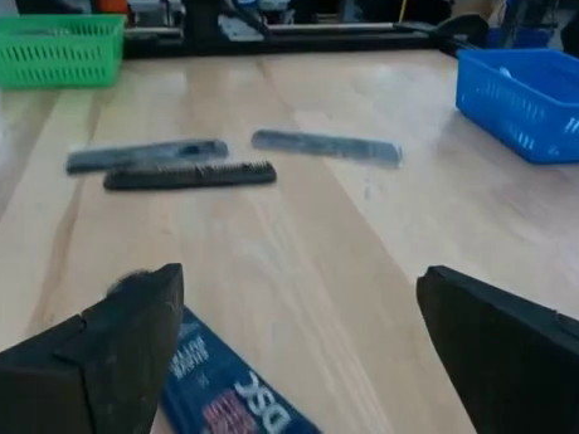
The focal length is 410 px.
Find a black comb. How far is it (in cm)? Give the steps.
Position in the image: (130, 178)
Edge pixels: (104, 179), (274, 173)
Span in pixels = sqrt((274 - 104)^2 + (179 - 173)^2) = 170 px
True span: about 12.5 cm
Depth = focal length * true span / span in pixels = 410 * 12.5 / 170 = 30.1 cm
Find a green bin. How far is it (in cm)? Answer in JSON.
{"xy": [38, 50], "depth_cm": 43.1}
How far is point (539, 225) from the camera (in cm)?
27.8
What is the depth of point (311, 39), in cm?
59.8
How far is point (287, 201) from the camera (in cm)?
29.1
